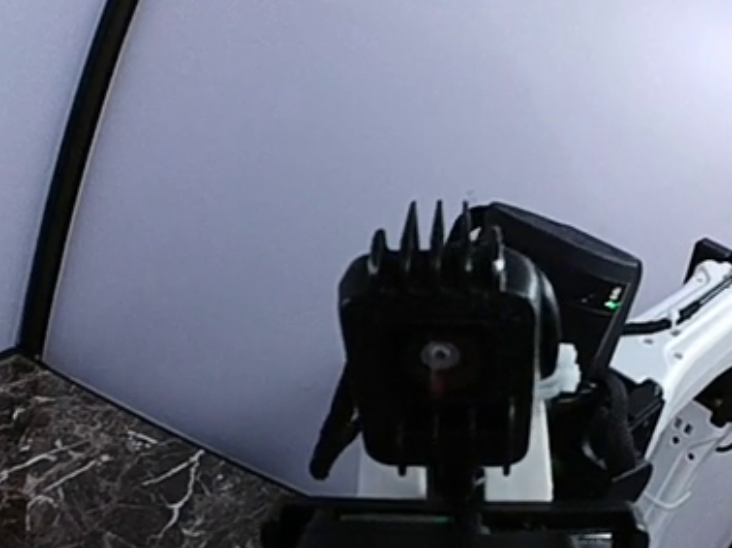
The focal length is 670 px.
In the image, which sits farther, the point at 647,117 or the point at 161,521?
the point at 647,117

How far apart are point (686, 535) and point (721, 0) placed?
2.170 ft

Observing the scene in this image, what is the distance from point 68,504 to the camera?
1.924 ft

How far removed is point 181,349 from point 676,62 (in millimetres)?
699

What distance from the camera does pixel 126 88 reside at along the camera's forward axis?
808 mm

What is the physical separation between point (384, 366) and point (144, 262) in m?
0.769

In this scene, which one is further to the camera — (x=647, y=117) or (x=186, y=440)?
(x=186, y=440)

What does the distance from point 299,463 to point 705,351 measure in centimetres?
60.2

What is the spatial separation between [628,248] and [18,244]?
29.76 inches

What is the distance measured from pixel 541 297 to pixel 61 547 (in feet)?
1.833

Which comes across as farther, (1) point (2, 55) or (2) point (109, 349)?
(2) point (109, 349)

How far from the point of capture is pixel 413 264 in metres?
0.118

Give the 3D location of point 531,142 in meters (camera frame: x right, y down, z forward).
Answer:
(0.181, -0.148, 0.713)

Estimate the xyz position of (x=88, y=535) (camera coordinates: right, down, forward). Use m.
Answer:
(-0.267, 0.240, 0.558)

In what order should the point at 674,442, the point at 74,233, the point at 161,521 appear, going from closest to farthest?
the point at 674,442
the point at 161,521
the point at 74,233

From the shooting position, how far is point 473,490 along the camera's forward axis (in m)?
0.167

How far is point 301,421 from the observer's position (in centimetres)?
82.4

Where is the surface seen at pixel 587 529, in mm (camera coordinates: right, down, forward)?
(58, 67, 159)

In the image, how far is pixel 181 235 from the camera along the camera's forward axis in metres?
0.821

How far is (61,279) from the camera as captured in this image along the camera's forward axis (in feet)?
2.871

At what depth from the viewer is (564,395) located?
0.241 meters

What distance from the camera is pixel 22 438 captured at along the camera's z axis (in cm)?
64.8

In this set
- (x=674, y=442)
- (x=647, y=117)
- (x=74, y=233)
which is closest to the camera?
(x=674, y=442)
